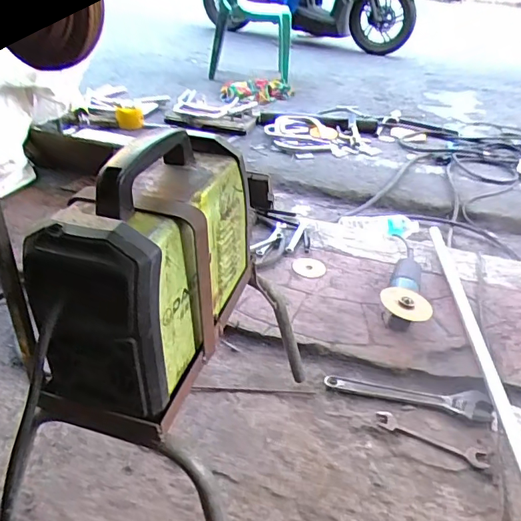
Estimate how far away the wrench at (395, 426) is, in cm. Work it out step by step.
Edges: (375, 414), (488, 464)
Real size parallel to the image plane ≈ 20.1 cm
Size in pixels = √((488 - 375)² + (464 - 414)²) = 124 px
Focal length ≈ 500 px
Distance = focal length × real size / size in pixels = 500 × 20.1 / 124 = 81.0 cm
